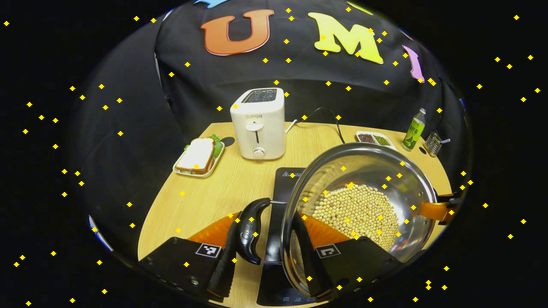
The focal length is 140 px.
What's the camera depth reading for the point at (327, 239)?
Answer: 79 millimetres
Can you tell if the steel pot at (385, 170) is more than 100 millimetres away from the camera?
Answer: yes
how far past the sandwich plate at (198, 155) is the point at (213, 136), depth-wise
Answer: 68 millimetres
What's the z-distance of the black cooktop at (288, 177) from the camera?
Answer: 251 millimetres
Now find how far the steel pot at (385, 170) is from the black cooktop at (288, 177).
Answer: 185 millimetres
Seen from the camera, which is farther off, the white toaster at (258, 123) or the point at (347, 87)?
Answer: the point at (347, 87)
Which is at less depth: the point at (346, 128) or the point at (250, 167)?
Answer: the point at (250, 167)
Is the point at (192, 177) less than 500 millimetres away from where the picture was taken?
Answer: yes
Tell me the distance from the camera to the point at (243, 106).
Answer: 271 millimetres
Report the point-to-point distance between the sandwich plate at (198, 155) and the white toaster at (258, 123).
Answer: 181 millimetres
